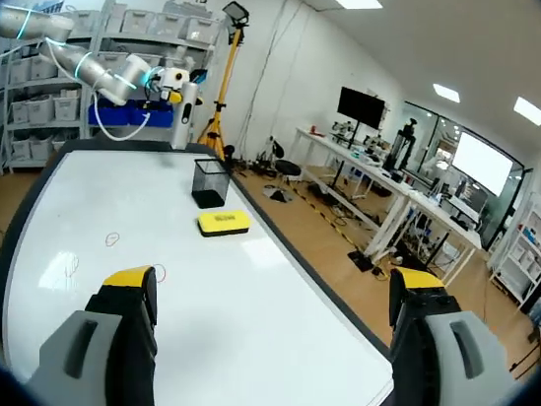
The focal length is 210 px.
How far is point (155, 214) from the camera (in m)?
0.398
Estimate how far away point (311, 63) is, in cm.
277.5
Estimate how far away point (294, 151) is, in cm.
267.2
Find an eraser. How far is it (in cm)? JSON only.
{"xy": [224, 222], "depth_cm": 41.7}
